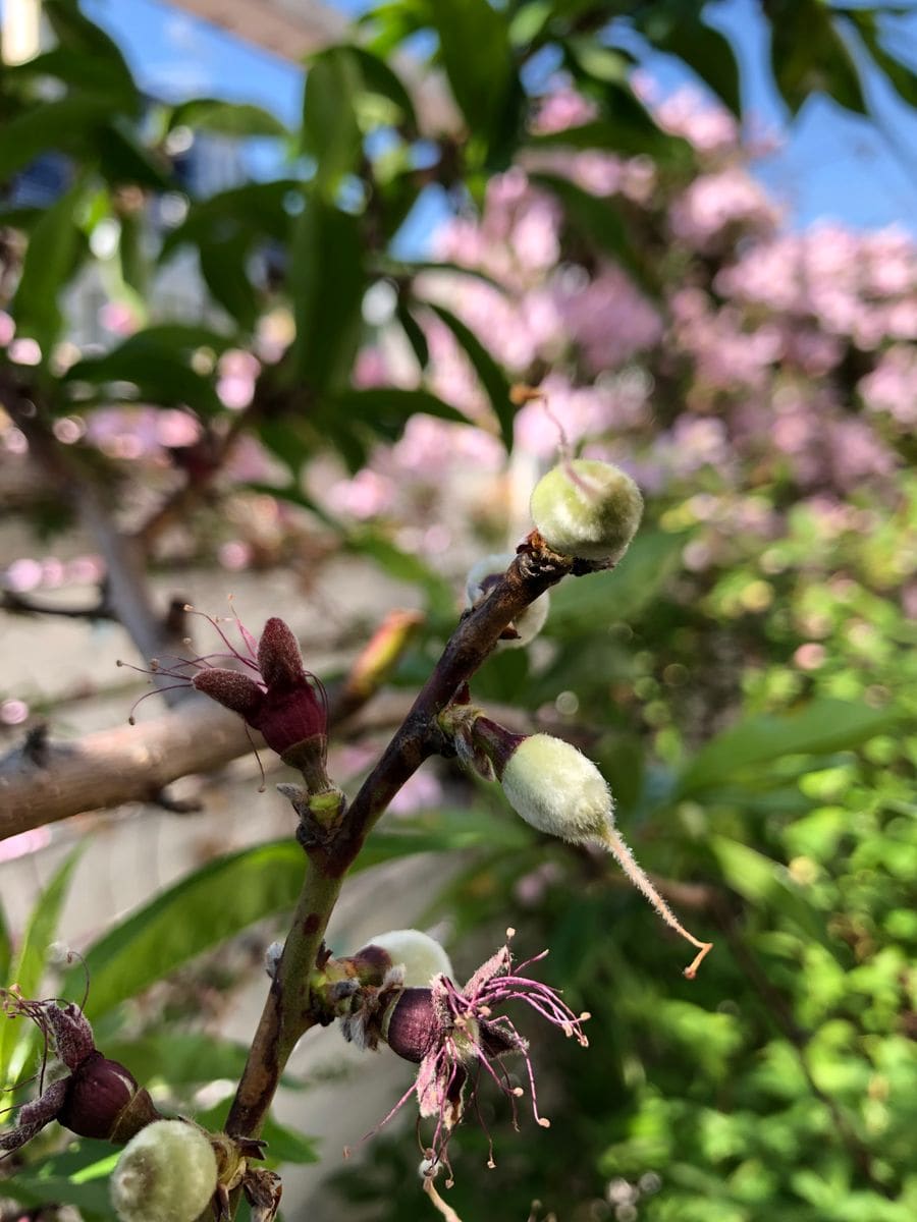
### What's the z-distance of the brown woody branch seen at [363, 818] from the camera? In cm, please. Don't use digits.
Nine centimetres.

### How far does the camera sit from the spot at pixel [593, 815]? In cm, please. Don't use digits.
Nine centimetres.

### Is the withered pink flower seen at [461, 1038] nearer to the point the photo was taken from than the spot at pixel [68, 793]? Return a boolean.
True

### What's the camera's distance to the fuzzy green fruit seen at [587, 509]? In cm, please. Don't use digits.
Eight centimetres.

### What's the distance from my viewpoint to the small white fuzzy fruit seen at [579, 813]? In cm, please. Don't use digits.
Nine centimetres.

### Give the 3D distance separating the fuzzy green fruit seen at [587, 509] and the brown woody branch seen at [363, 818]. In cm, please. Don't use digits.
Three centimetres.

